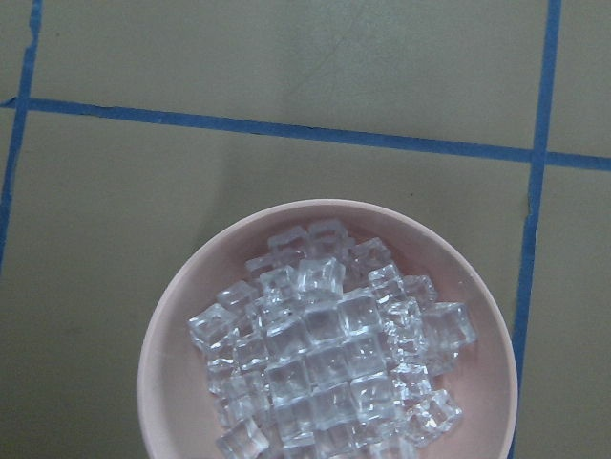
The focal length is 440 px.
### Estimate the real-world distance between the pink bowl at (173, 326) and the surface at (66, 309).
0.135 m

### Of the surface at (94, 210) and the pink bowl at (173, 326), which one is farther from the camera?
the surface at (94, 210)

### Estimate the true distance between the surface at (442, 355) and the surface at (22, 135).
0.355 m

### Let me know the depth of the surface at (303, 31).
0.343 m

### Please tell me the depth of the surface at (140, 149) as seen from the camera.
0.345 m

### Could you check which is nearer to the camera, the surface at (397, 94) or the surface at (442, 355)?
the surface at (442, 355)

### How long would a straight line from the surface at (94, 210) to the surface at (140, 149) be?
0.060 m

